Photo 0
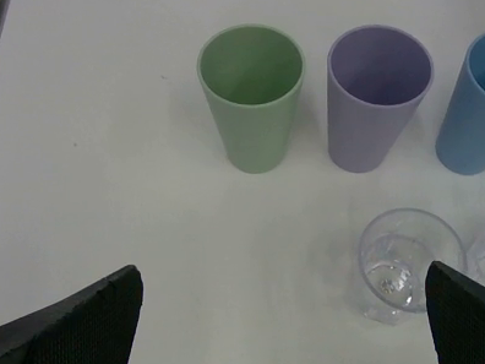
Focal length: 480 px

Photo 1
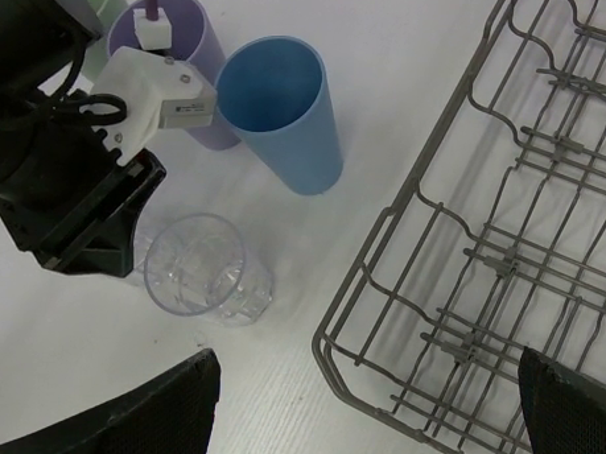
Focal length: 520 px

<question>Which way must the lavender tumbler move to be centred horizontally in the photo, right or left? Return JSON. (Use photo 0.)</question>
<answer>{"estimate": "left"}</answer>
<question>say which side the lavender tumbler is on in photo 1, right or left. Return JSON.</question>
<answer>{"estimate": "left"}</answer>
